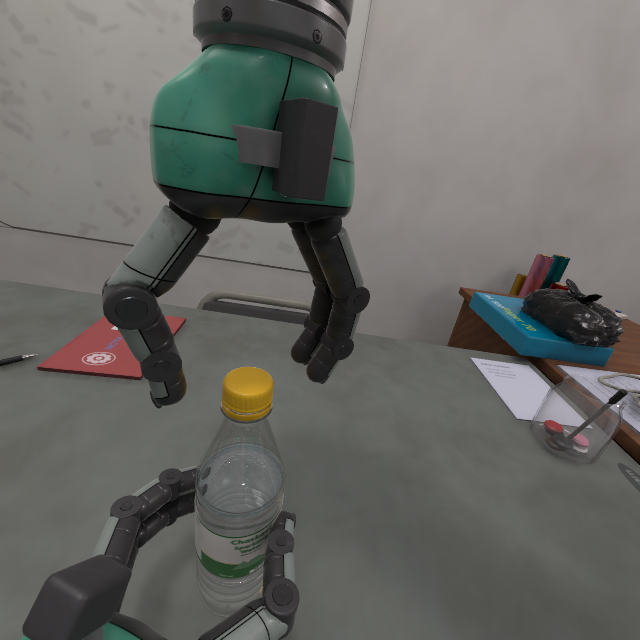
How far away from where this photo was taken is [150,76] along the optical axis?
114.4cm

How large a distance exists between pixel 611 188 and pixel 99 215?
206.8 centimetres

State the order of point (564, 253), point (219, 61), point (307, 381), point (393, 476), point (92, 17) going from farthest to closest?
point (564, 253) > point (92, 17) > point (307, 381) > point (393, 476) > point (219, 61)

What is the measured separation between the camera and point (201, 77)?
0.113 metres

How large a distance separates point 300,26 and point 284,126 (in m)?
0.030

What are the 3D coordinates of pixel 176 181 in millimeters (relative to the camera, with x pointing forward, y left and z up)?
(122, 54, 52)

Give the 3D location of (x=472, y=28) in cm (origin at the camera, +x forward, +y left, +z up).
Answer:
(108.0, -50.7, 96.9)

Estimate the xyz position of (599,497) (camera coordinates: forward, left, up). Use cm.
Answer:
(43.7, -37.6, -23.9)

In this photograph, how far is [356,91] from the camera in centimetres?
115.4

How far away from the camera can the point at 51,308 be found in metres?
0.661

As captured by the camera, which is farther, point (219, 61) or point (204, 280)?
point (204, 280)

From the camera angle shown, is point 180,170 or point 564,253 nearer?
point 180,170

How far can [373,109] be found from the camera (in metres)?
1.180

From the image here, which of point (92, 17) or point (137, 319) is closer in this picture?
point (137, 319)

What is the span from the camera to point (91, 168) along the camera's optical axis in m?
1.272

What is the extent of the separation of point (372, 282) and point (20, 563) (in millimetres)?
1335

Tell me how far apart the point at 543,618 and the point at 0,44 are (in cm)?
195.7

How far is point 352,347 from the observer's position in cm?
21.0

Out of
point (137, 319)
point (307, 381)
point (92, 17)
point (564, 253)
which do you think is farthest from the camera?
point (564, 253)

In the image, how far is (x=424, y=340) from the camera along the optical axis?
158.2 centimetres

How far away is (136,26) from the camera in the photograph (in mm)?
1086

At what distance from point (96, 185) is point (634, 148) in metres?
2.081

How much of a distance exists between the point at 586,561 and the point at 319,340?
1.329ft
